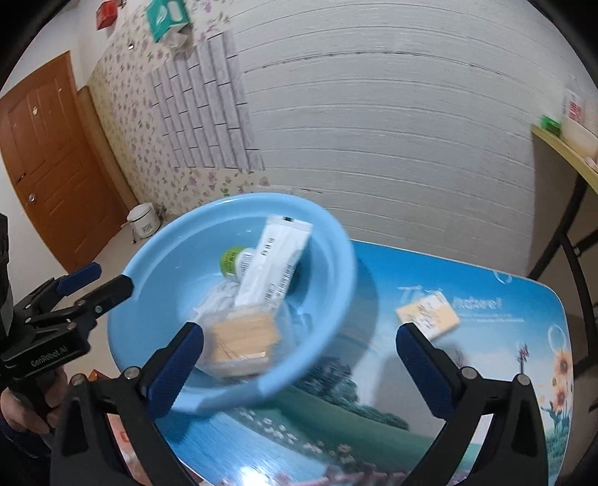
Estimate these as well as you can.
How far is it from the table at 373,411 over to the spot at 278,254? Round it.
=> 7 in
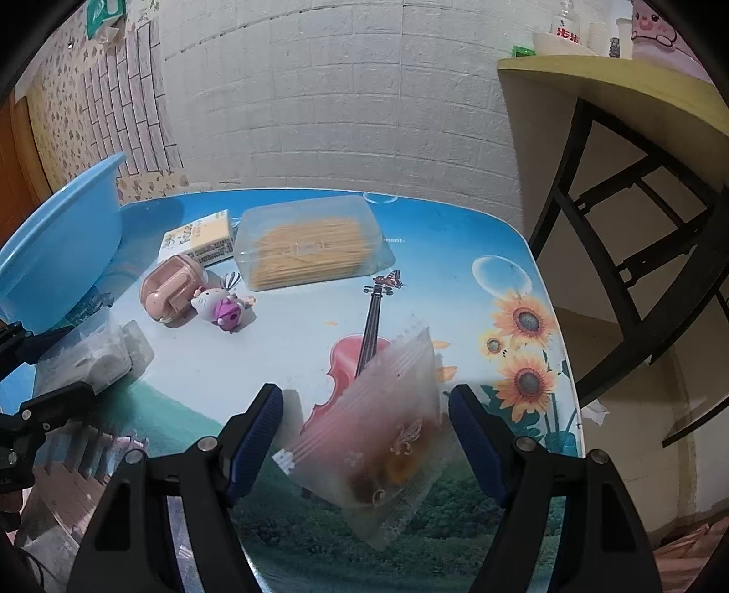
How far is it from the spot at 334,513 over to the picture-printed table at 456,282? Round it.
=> 6 in
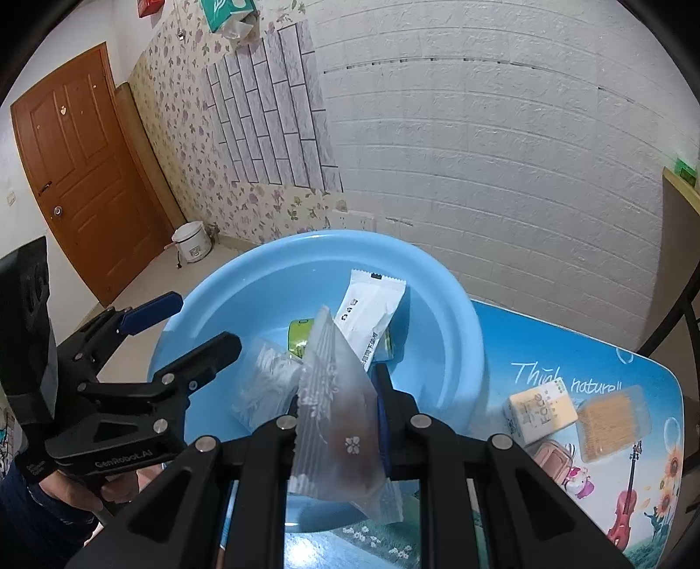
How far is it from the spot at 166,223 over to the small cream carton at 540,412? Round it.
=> 95 in
